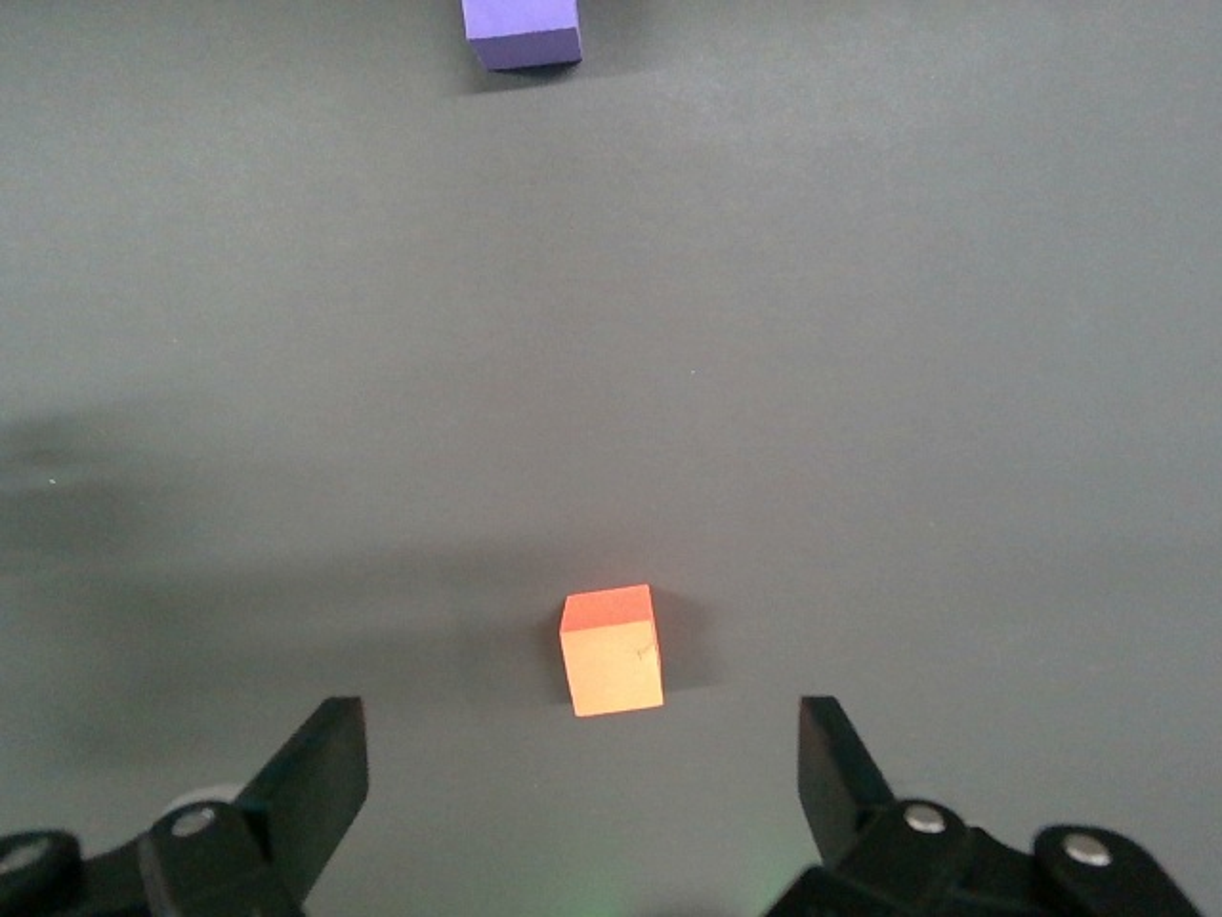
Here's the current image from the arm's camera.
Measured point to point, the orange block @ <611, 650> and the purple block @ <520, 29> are 37.8 centimetres apart.
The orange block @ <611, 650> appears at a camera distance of 49.2 centimetres.
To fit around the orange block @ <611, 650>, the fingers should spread 6.6 centimetres.
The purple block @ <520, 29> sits 40.7 centimetres from the camera.
